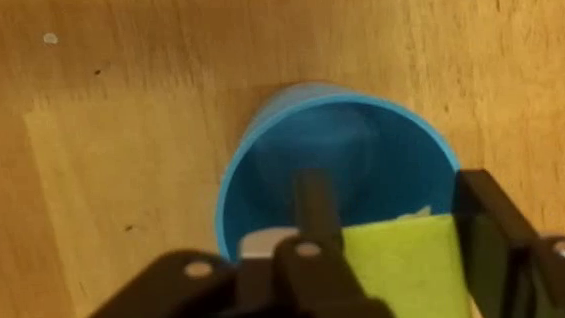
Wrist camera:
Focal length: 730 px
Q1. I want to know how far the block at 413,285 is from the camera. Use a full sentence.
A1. Relative to the camera, the block at 413,285 sits at a depth of 15.4 cm.

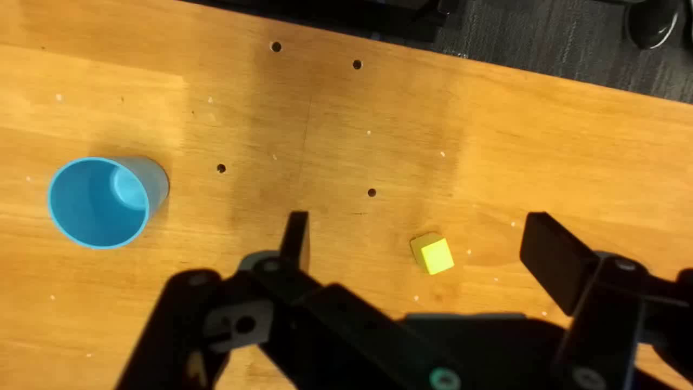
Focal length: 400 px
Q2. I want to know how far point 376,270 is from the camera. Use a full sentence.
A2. Relative to the camera, point 376,270 sits at a depth of 44.9 cm.

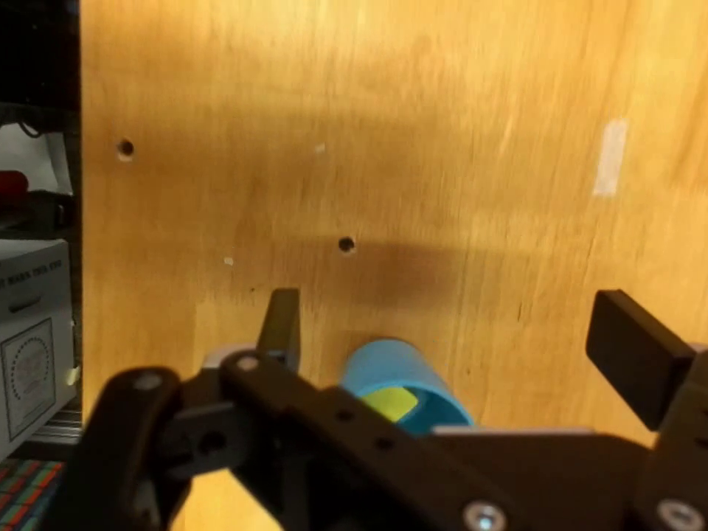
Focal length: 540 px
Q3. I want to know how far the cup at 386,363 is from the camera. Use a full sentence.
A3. Relative to the camera, the cup at 386,363 sits at a depth of 25.5 cm.

